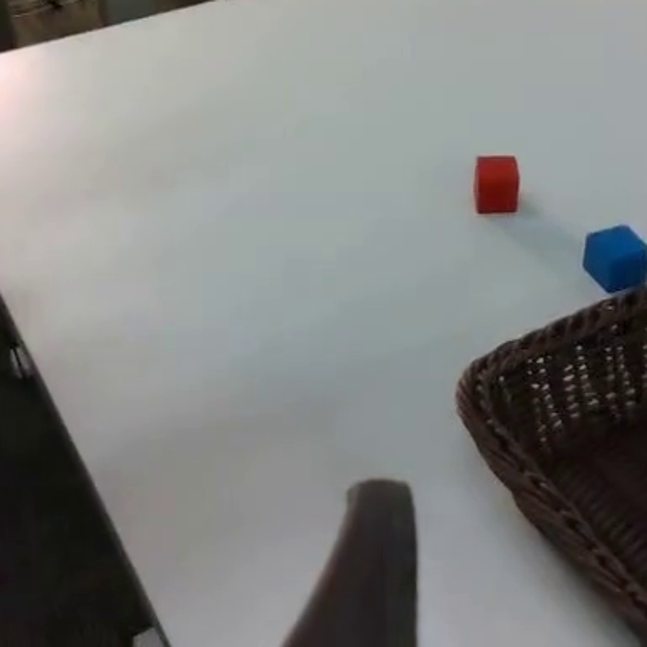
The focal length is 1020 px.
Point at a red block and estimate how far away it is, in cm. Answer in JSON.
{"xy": [497, 179], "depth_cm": 70.5}
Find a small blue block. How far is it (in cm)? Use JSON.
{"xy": [616, 261], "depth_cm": 63.2}
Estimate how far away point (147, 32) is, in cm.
97.2
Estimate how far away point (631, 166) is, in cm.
76.5
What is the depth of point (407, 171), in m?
0.766
